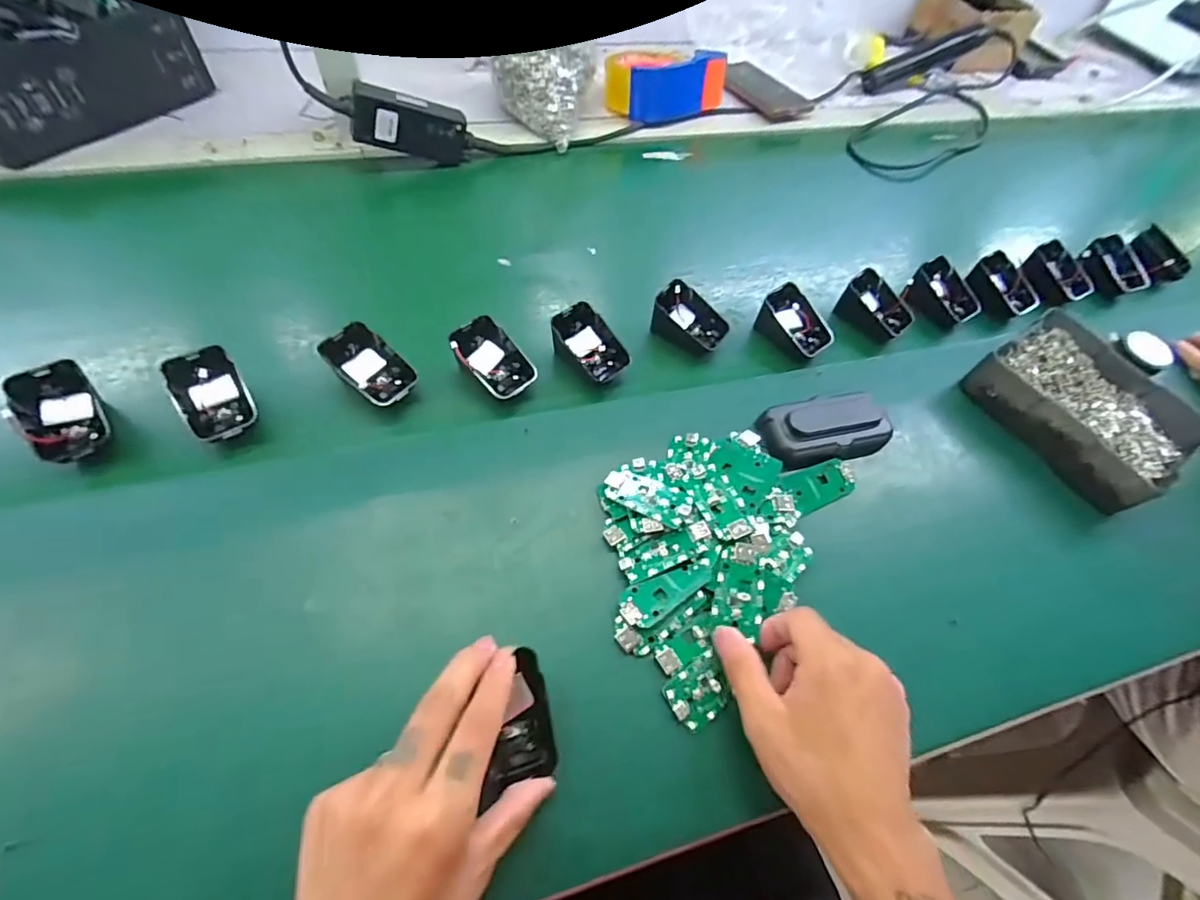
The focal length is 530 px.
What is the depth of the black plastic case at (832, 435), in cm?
42.6
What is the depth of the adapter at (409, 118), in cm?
57.2
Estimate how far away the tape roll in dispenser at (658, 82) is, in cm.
68.9
